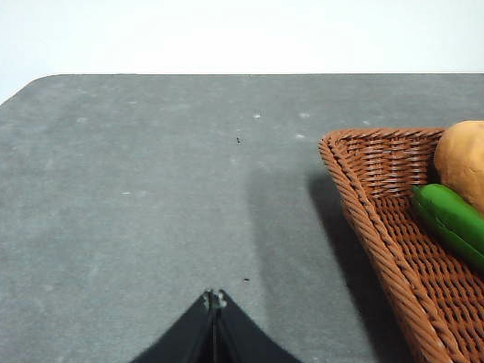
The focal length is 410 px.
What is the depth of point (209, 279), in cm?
30.3
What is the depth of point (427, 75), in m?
0.718
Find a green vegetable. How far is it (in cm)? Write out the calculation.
Location: (460, 227)
Edges: (445, 249), (477, 211)
Size in pixels = √((477 − 445)² + (249 − 211)²) = 50 px
True size ≈ 3.5 cm
Distance = focal length × true size / size in pixels = 410 × 3.5 / 50 = 28.7 cm
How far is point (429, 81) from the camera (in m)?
0.689
